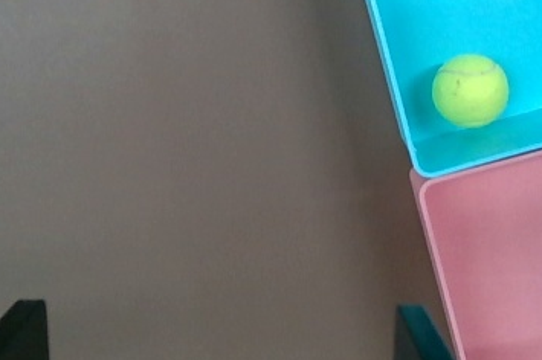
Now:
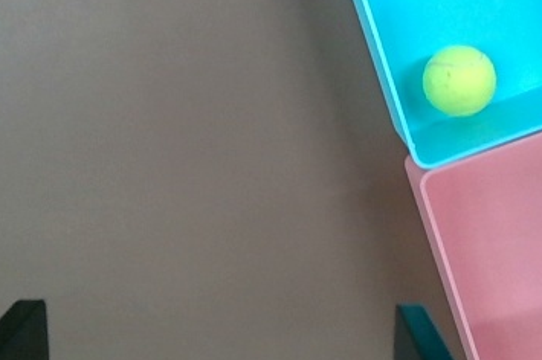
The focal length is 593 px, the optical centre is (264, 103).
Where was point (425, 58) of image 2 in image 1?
[436, 66]
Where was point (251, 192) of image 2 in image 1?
[249, 192]
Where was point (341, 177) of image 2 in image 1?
[343, 183]
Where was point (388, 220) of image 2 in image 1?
[389, 232]
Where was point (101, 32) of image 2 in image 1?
[111, 20]
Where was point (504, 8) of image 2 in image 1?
[523, 20]
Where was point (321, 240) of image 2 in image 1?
[318, 247]
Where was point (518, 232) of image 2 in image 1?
[525, 255]
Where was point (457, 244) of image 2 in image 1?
[460, 263]
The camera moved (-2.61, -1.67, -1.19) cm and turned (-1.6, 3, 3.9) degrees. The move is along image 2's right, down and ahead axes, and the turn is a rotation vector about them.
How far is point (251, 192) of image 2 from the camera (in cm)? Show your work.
Match in image 1: (249, 192)
Lens distortion: small
Corrected for the turn = (249, 192) rotated by (1.6, -3, -3.9) degrees = (224, 177)
Shift in x = 224 - 251 = -27 px
Pixels from centre = 224 - 264 = -40 px
Depth = (focal length · move right - pixels from centre · move ahead) / shift = (593 · (-2.61) - (-40) · (-1.19)) / (-27) = (-1547.73 - 47.6) / (-27) = -1595.33 / (-27) = 59.1 cm
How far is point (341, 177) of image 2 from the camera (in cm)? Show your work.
Match in image 1: (343, 183)
Lens distortion: small
Corrected for the turn = (343, 183) rotated by (1.6, -3, -3.9) degrees = (316, 161)
Shift in x = 316 - 341 = -25 px
Pixels from centre = 316 - 264 = 52 px
Depth = (focal length · move right - pixels from centre · move ahead) / shift = (593 · (-2.61) - 52 · (-1.19)) / (-25) = (-1547.73 - (-61.88)) / (-25) = -1485.85 / (-25) = 59.4 cm
